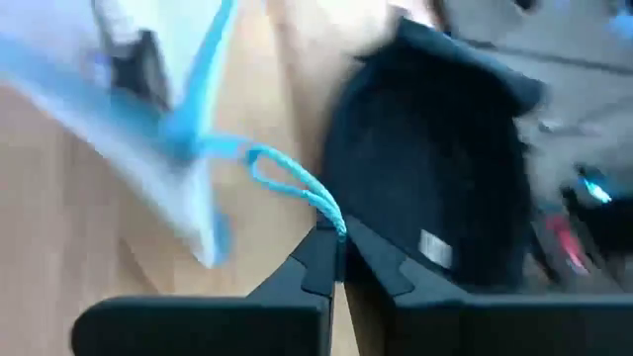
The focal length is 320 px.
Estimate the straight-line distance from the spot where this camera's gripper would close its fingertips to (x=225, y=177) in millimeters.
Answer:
245

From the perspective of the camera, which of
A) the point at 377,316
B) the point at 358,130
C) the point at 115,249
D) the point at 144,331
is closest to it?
the point at 144,331

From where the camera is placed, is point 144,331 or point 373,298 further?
point 373,298

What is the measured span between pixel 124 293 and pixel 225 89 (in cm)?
22.6

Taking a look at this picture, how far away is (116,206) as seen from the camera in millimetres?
284

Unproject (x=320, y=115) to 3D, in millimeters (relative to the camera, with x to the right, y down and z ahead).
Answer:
(5, -80, 402)

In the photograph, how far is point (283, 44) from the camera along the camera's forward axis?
1.368ft

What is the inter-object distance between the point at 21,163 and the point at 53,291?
0.373ft

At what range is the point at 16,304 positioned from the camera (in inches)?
9.34

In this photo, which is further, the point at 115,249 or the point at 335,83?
the point at 335,83

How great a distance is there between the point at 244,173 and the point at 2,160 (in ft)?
0.662

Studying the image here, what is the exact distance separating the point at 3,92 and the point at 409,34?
40.1 cm

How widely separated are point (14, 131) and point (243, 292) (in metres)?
0.247

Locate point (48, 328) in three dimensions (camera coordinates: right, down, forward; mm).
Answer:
(-201, 112, 238)

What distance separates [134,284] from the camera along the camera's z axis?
268 millimetres

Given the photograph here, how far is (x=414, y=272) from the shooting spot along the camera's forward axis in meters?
0.067

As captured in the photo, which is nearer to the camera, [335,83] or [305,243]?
[305,243]

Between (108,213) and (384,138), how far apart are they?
305 mm

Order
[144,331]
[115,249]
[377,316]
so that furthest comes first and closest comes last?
1. [115,249]
2. [377,316]
3. [144,331]

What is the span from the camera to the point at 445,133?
1.438 feet

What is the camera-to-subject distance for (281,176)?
13.79 inches

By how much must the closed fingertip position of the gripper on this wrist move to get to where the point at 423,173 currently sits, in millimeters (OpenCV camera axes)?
(128, -26, 306)

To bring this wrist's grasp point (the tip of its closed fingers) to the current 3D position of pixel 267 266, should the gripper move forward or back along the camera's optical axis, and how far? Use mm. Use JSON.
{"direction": "forward", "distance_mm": 202}

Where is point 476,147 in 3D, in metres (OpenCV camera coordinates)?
(0.218, -0.043, 0.437)

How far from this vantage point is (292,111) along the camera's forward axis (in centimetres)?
38.8

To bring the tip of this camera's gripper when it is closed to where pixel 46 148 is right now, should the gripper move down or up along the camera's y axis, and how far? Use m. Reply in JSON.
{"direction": "up", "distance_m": 0.046}

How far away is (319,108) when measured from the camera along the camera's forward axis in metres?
0.405
